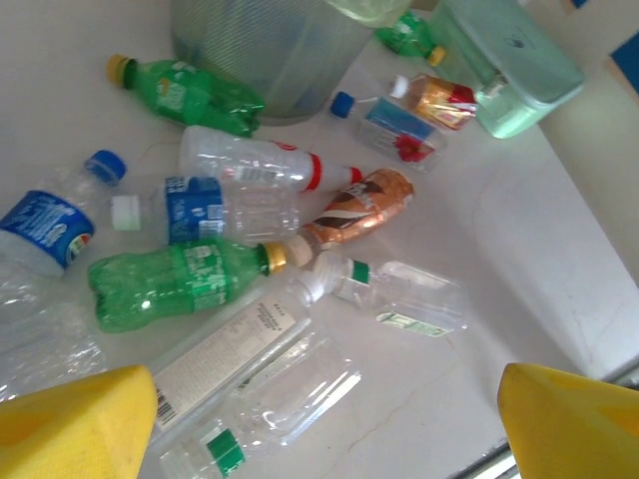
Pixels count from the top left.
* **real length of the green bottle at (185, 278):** 157 mm
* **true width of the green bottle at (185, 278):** 56 mm
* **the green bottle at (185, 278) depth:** 306 mm
